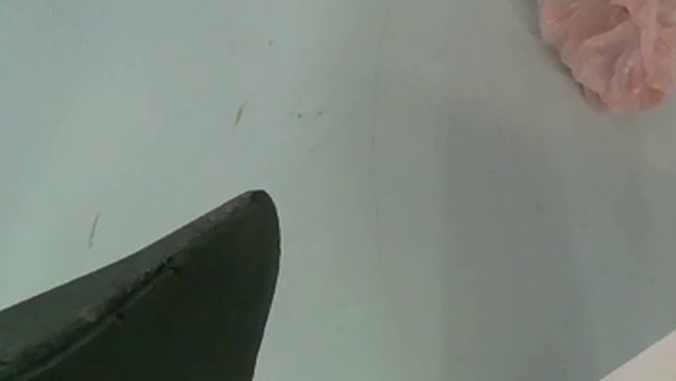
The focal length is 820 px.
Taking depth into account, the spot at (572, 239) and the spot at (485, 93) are 16.3 cm apart.
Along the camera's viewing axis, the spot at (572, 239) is 74.1 cm out.
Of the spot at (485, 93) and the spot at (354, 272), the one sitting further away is the spot at (485, 93).
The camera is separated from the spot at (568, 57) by 80.0 cm.
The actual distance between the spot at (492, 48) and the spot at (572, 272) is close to 24.1 cm.
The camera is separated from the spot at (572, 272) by 72.5 cm.
